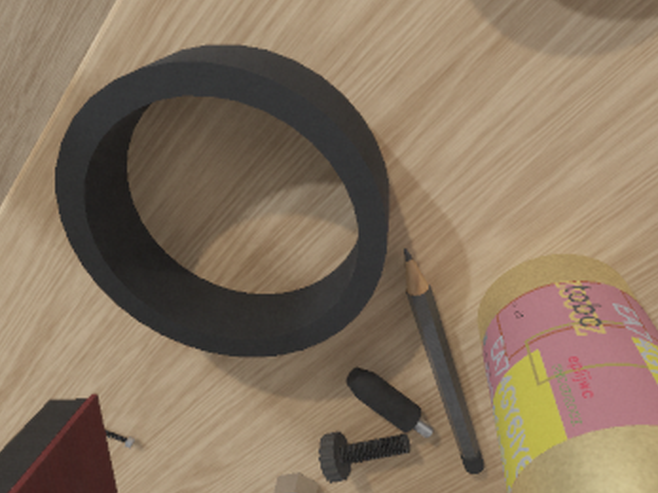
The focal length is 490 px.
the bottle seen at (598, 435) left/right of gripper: Right.
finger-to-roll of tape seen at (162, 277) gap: 110 millimeters.
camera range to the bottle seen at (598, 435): 103 millimeters.
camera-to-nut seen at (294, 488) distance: 222 millimeters.
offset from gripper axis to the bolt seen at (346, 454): Left 13 millimeters, down 87 millimeters.
